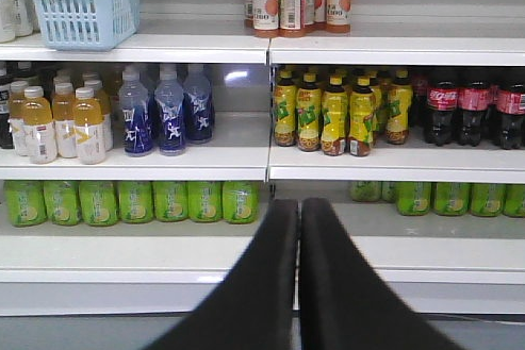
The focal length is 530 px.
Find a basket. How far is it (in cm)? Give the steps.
Position in the image: (80, 0)
Edge pixels: (32, 0), (140, 4)
Size in the image = √((140 − 32)² + (4 − 0)²) = 108 px
True size ≈ 21.9 cm
Distance = focal length × true size ÷ size in the image = 530 × 21.9 ÷ 108 = 107.5 cm
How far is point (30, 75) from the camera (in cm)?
137.8
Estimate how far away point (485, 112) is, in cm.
124.0
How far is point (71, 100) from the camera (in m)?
1.14
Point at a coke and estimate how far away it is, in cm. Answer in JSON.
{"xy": [474, 105], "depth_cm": 122.3}
